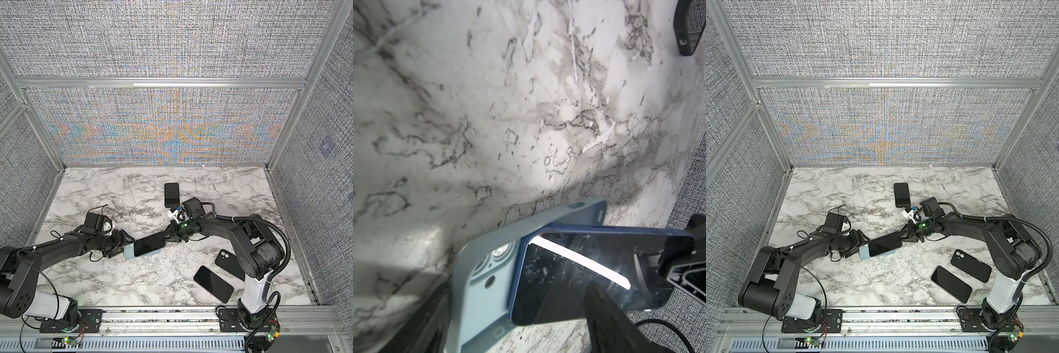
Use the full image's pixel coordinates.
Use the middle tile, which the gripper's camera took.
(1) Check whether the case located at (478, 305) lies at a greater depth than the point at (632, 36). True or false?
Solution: False
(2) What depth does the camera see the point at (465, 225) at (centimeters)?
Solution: Depth: 9.0 cm.
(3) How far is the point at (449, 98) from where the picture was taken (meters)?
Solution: The point at (449, 98) sits about 0.069 m away.
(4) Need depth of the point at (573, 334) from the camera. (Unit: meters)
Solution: Looks like 0.272 m.
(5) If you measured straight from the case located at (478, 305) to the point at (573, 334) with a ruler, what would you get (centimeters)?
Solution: approx 23.8 cm
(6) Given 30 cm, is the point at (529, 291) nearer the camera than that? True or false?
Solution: True
